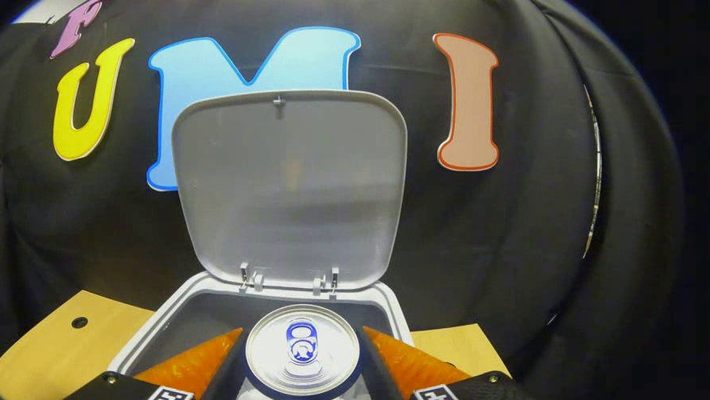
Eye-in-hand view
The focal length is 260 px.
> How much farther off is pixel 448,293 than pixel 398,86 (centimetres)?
approximately 13.1 cm
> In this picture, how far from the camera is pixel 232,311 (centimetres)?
approximately 22.9 cm
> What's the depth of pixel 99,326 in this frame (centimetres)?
approximately 28.8 cm
